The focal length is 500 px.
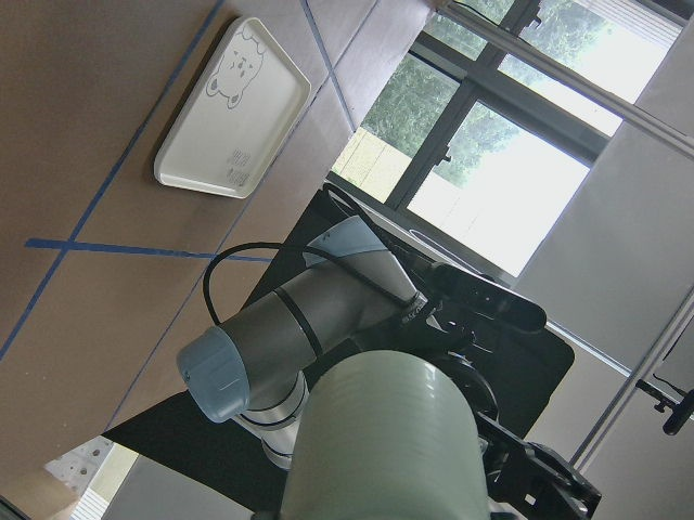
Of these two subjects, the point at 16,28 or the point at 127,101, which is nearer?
the point at 16,28

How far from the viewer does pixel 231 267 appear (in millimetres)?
1046

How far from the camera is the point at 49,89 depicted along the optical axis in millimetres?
392

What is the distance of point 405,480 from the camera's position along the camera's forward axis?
5.10 inches

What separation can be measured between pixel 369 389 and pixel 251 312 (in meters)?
0.32

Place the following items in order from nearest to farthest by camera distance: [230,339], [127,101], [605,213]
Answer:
[230,339], [127,101], [605,213]

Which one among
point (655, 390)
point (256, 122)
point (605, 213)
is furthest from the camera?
point (605, 213)

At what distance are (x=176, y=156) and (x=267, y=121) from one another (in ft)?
0.70

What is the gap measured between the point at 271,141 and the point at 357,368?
73.0 cm

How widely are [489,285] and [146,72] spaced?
37.5cm

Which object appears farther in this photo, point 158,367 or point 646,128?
point 646,128

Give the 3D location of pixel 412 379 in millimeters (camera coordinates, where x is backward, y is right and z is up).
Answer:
(-163, 21, -38)

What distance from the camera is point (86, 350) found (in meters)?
0.70

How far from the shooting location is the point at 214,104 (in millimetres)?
615

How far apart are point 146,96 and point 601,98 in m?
1.12

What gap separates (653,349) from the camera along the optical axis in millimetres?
1235

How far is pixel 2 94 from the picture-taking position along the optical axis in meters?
0.36

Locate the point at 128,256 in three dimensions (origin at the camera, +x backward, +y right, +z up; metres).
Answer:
(-0.652, -0.283, 0.009)

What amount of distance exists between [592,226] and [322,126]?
1.77m

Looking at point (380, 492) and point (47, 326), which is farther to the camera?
point (47, 326)

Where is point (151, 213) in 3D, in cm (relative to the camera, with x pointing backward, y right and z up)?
(-63.9, -24.9, 6.2)

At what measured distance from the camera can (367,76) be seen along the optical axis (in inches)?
43.49

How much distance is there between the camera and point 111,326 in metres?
0.72
